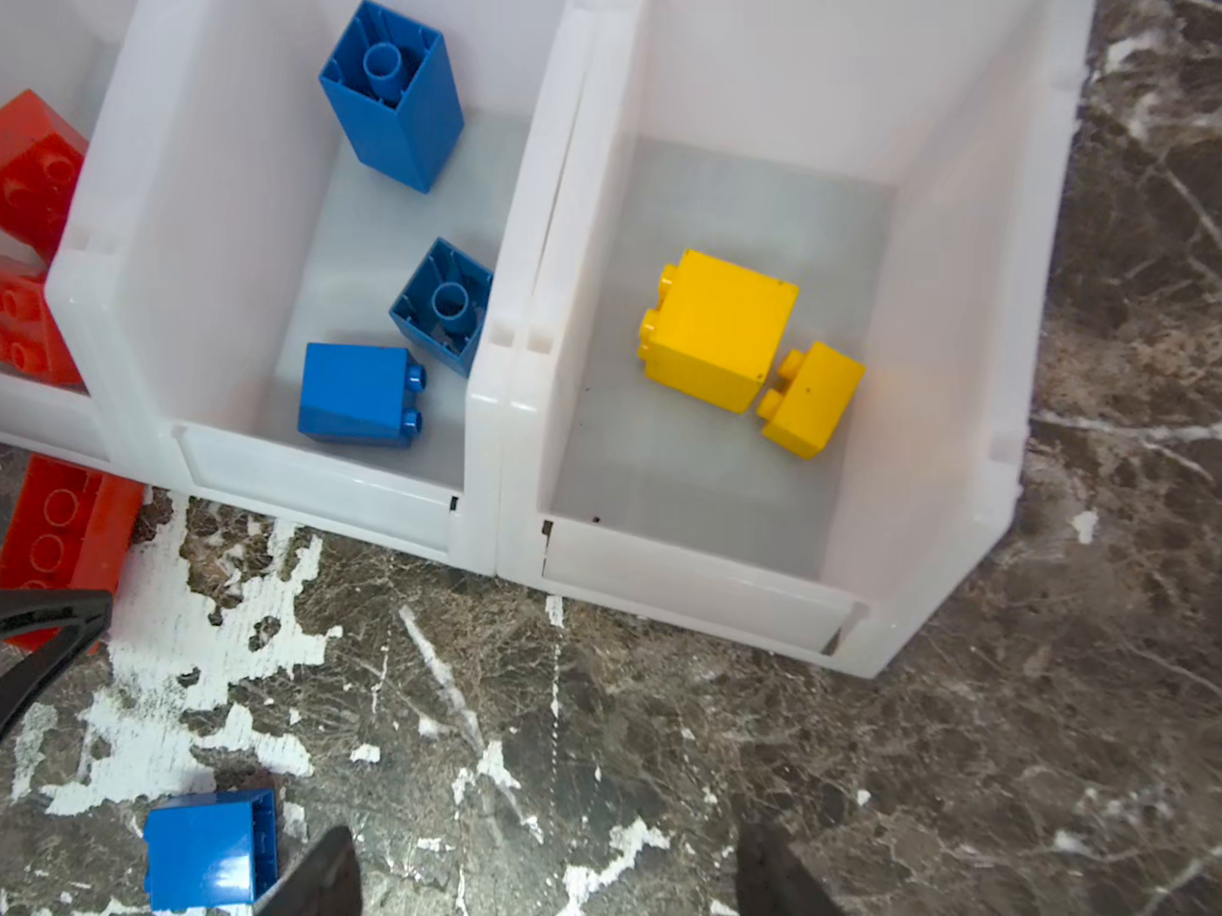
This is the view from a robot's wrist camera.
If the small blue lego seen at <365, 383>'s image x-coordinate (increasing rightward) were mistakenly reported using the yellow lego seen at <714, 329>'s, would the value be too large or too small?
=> too large
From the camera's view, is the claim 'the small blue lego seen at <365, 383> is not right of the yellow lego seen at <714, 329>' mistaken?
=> no
